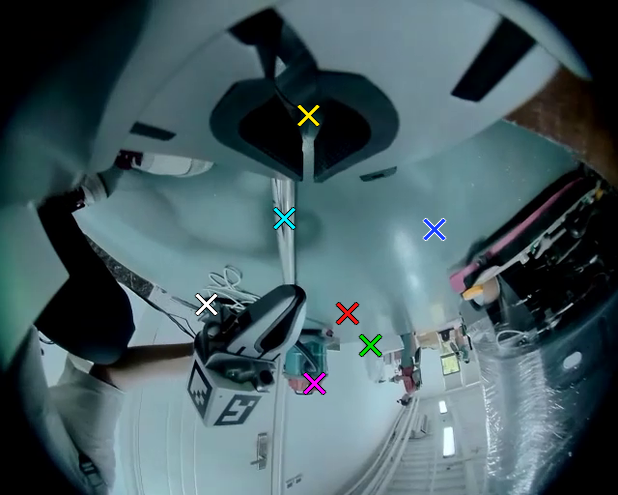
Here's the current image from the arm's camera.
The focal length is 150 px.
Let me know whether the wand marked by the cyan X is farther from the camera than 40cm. no
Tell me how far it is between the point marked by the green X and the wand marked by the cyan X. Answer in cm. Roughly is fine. Looks like 296cm.
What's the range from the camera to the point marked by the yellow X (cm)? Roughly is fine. It's 13cm away.
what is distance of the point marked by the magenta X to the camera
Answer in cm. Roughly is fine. About 74cm.
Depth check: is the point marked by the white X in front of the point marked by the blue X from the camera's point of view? no
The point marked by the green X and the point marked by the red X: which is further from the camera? The point marked by the green X lies farther out.
